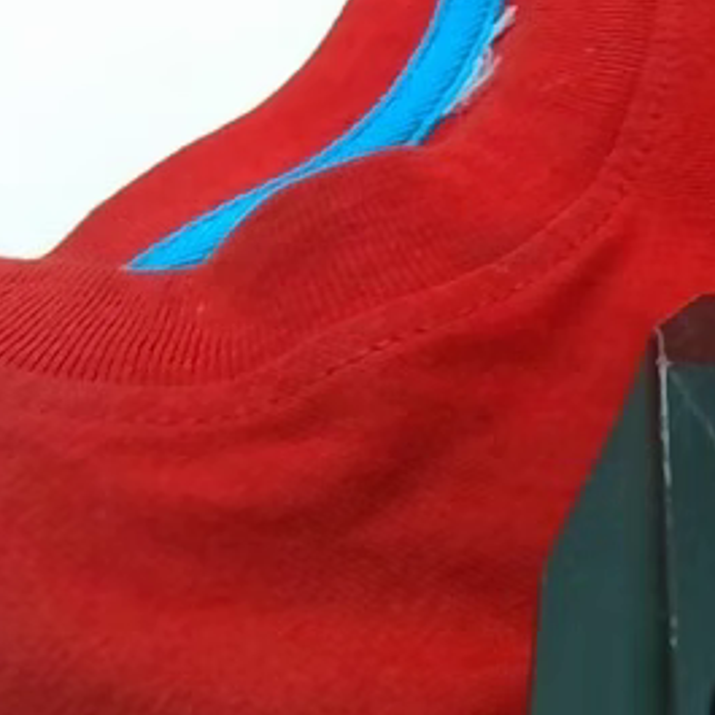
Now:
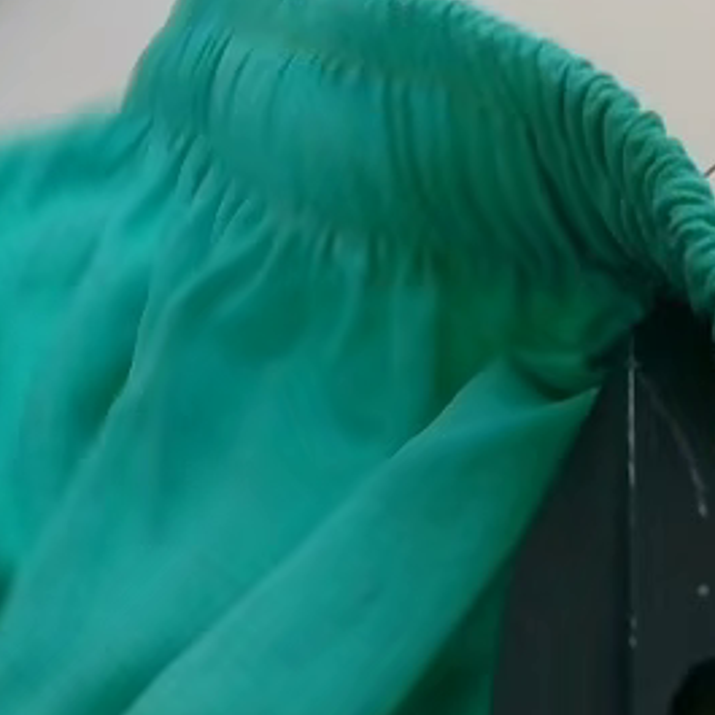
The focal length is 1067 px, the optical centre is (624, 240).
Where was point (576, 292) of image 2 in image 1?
moved
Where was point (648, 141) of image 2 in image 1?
moved
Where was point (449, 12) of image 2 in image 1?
out of view
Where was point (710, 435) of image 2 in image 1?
on the gripper
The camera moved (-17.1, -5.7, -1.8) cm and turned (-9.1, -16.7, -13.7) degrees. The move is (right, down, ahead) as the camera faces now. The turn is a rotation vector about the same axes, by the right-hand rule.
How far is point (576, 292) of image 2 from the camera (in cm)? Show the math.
In image 1: it moved, so can't triangulate
Depth by eye ≈ 9.6 cm
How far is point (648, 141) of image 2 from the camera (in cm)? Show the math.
In image 1: it moved, so can't triangulate
Depth by eye ≈ 8.3 cm
